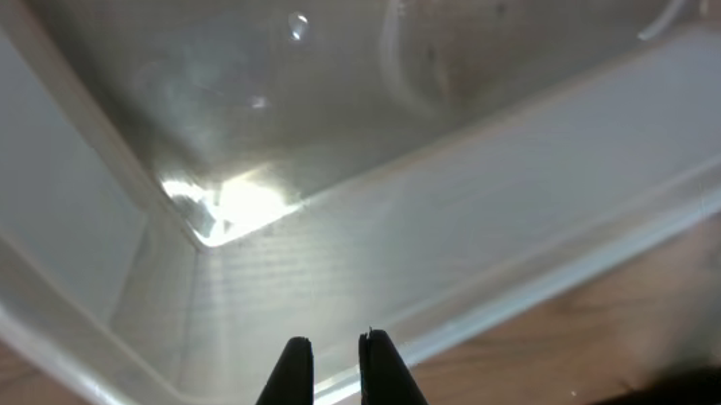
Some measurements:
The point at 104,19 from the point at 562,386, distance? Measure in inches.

16.8

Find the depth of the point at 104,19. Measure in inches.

6.3

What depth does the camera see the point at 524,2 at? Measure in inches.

8.1

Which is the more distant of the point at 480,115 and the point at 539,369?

point at 539,369

